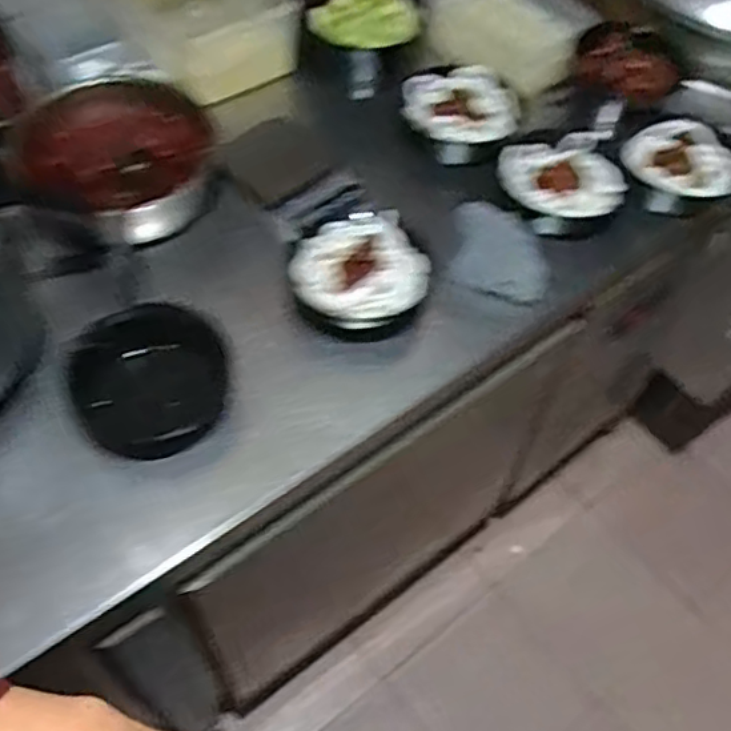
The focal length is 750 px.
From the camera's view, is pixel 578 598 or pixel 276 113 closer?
pixel 276 113

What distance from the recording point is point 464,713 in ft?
4.642

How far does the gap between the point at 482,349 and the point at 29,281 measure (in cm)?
55.6

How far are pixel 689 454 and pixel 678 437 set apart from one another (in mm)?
80

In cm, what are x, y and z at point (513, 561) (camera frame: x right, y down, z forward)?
(31.6, 42.0, 157.1)

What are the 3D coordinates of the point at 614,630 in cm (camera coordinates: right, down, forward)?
(51.4, 54.8, 150.3)

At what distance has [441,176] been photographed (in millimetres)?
1045

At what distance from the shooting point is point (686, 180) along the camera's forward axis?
102.7 centimetres

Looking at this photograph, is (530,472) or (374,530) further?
(530,472)

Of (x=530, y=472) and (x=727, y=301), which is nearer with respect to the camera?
(x=727, y=301)

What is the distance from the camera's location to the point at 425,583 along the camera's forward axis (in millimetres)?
1556

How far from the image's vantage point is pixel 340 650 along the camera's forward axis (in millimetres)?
1455

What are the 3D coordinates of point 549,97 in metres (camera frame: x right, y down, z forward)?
(0.256, -0.369, 1.077)

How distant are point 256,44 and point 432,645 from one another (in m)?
1.120

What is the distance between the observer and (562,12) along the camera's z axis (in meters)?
1.156

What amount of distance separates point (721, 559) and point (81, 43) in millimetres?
1541

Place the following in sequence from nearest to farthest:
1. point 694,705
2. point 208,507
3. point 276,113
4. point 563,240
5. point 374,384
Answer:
1. point 208,507
2. point 374,384
3. point 563,240
4. point 276,113
5. point 694,705

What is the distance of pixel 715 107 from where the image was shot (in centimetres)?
113.9

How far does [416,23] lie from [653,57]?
0.340m

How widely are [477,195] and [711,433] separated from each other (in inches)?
47.28

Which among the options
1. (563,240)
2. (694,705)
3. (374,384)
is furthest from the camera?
(694,705)

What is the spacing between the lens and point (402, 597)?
5.071ft

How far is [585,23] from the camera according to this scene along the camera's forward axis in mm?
1132
